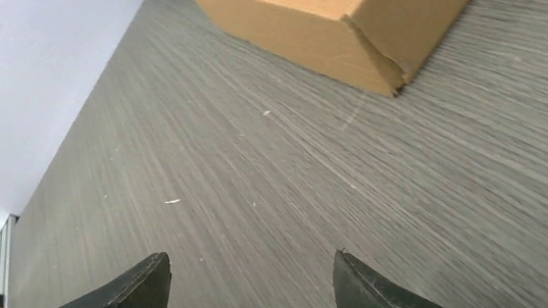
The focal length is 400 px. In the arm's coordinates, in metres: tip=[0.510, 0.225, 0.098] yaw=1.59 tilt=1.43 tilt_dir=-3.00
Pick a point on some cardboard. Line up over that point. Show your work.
Cardboard: at (362, 21)
Going straight down, the gripper lands at: (354, 304)
Gap right in the picture ≈ 0.053 m
Gap up in the picture ≈ 0.110 m
Picture right, in the arm's axes = (cos(yaw), sin(yaw)) = (cos(1.59), sin(1.59)) = (-0.019, 1.000)
Picture up, in the arm's axes = (-sin(yaw), cos(yaw)) = (-1.000, -0.019)
Move = gap right × picture right + gap up × picture up = 0.053 × (-0.019, 1.000) + 0.110 × (-1.000, -0.019) = (-0.111, 0.051) m
New position = tip + move = (0.510, 0.225) + (-0.111, 0.051) = (0.399, 0.276) m
Length of the move = √((-0.111)² + 0.051²) = 0.122 m
Lined up to begin with (within 0.02 m)? 0.122 ≥ 0.02, so no
